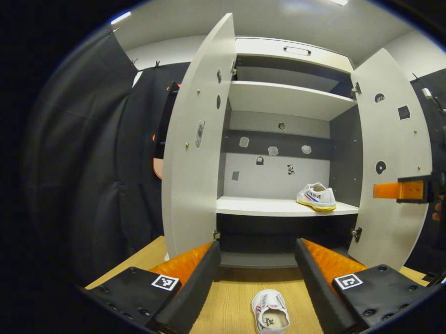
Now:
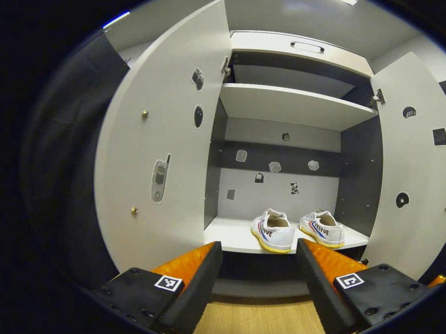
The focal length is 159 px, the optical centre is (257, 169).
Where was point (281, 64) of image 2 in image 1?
[277, 66]
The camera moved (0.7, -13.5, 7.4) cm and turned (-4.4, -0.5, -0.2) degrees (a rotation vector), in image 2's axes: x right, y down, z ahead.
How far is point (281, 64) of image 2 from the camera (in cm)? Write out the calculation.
Same point in image 1: (277, 66)
Lens distortion: too large to triangulate
Depth by eye ≈ 43.0 cm
